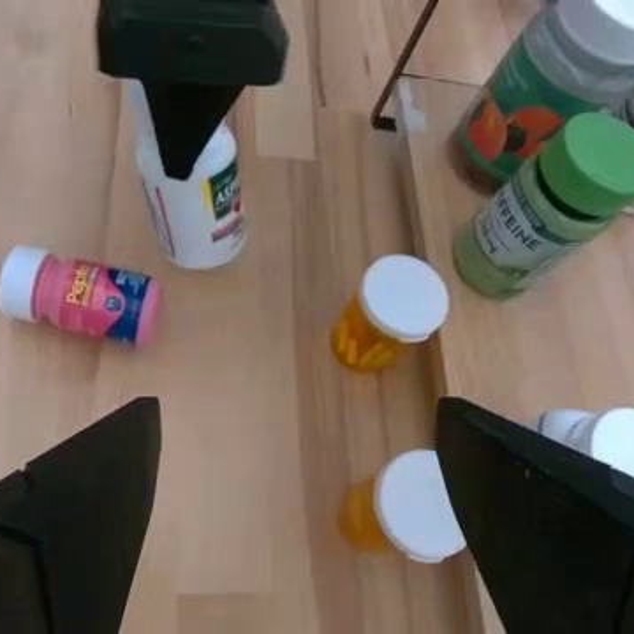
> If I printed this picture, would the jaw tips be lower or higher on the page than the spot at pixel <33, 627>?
higher
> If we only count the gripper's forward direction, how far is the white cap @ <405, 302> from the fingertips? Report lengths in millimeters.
approximately 170 mm
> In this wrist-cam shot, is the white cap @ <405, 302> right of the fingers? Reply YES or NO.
YES
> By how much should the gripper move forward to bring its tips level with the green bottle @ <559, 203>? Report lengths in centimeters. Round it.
approximately 16 cm
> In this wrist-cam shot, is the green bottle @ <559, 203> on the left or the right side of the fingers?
right
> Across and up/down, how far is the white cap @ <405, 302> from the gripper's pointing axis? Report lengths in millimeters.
65 mm to the right, then 34 mm down
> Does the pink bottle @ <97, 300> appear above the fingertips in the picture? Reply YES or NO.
YES
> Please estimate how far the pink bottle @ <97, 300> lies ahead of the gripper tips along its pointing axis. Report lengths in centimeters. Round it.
approximately 17 cm
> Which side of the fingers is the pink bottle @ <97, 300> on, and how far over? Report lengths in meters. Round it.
0.09 m to the left
